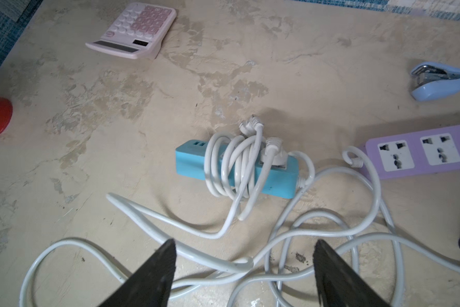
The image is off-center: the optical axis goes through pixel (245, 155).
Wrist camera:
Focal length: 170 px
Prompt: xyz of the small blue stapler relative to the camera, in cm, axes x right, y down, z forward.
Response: [26.3, -9.2, 23.5]

